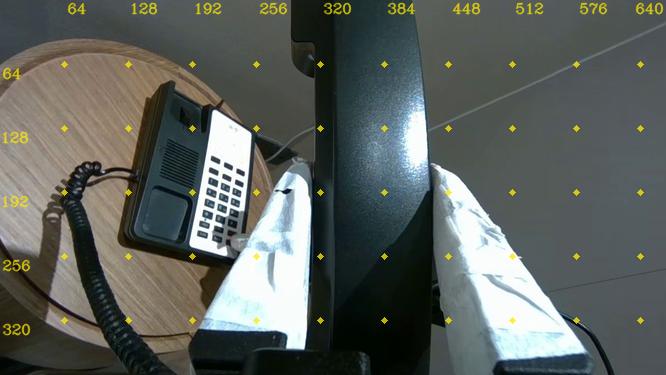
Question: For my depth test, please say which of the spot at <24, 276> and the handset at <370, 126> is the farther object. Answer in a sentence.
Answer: Checking the spot at <24, 276> against the handset at <370, 126>, the farther from the camera turns out to be the spot at <24, 276>.

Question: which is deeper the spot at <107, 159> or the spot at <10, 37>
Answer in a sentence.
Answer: Comparing the spot at <10, 37> and the spot at <107, 159>, the more distant object is the spot at <10, 37>.

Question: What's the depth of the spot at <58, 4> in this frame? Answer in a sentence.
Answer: The camera sees the spot at <58, 4> at a depth of 517 mm.

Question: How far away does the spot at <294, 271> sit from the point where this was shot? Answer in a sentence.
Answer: Relative to the camera, the spot at <294, 271> sits at a depth of 75 mm.

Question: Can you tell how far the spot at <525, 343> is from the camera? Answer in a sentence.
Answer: The range from the camera to the spot at <525, 343> is 60 mm.

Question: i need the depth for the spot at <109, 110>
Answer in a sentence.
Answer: The range from the camera to the spot at <109, 110> is 451 mm.

